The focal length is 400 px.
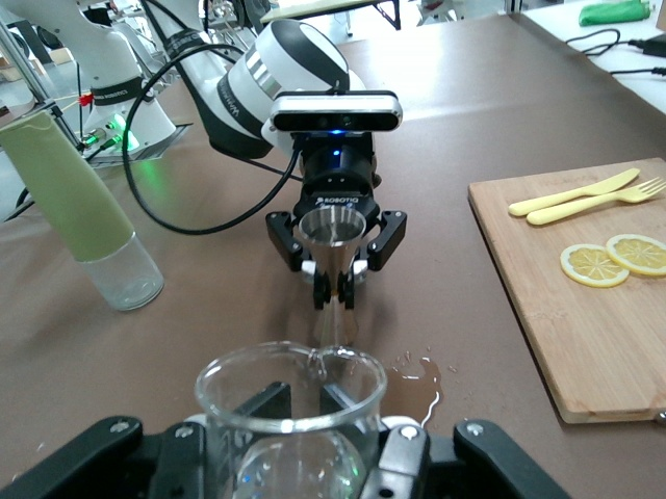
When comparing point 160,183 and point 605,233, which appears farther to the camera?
point 160,183

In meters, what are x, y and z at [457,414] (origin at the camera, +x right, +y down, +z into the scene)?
(0.097, 0.131, 0.321)

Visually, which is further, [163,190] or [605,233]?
[163,190]

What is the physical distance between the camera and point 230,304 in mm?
474

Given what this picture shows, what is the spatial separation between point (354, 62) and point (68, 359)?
1.06m

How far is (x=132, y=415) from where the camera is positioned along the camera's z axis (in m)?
0.38

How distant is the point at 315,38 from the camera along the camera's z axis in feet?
1.27

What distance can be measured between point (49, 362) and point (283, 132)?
38.1 cm

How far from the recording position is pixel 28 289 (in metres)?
0.57

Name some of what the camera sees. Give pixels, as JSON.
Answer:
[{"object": "beaker", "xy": [291, 405]}]

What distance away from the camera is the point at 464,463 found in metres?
0.10

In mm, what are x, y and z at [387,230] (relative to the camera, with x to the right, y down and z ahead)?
(42, -17, 329)

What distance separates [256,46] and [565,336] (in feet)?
1.27

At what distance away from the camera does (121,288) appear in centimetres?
48.0

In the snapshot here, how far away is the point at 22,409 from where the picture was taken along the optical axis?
16.12 inches

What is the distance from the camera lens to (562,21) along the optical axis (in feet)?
3.69

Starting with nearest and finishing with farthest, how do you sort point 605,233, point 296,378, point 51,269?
point 296,378 < point 605,233 < point 51,269

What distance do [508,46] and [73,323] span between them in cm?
112.9
